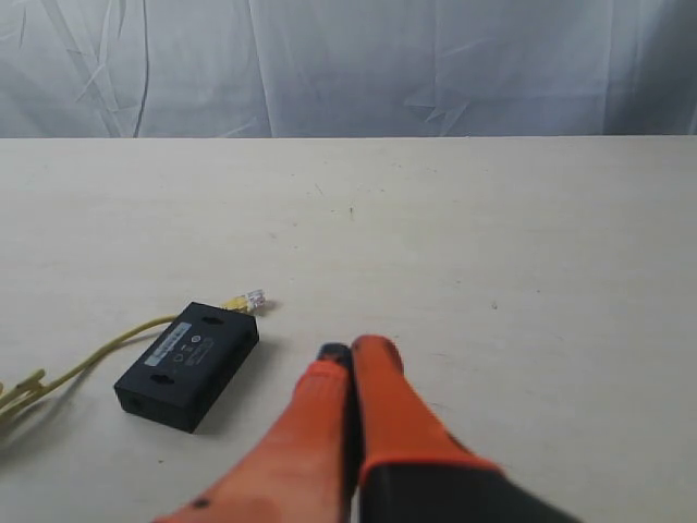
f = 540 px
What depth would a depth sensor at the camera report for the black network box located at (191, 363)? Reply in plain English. Looks like 34.6cm.
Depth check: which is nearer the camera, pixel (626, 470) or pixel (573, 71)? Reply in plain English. Pretty sure it's pixel (626, 470).
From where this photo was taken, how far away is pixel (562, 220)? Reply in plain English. 49.8cm or so.
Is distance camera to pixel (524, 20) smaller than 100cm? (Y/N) Y
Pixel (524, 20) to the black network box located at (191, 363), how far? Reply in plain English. Around 59.6cm, point to point.
